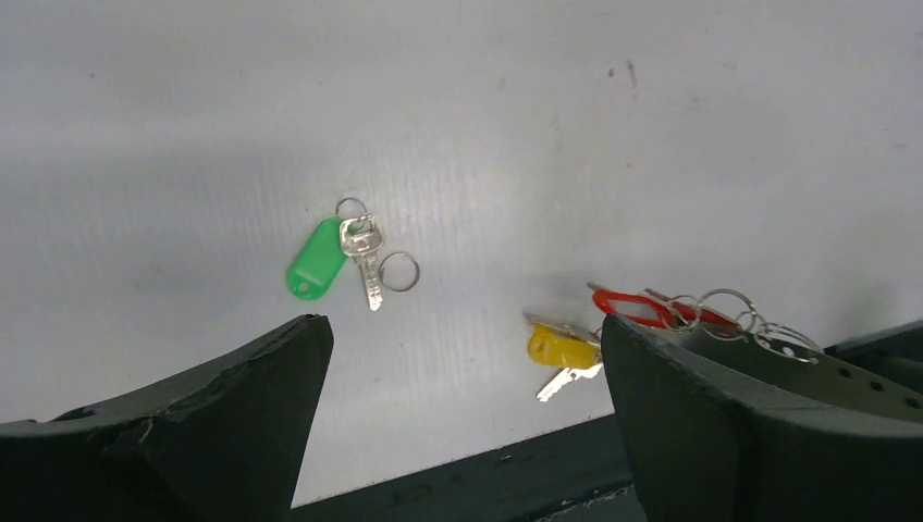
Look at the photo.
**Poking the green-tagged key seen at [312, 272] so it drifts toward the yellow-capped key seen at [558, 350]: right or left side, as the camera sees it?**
left

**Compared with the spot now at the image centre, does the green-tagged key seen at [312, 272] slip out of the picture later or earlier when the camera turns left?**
later

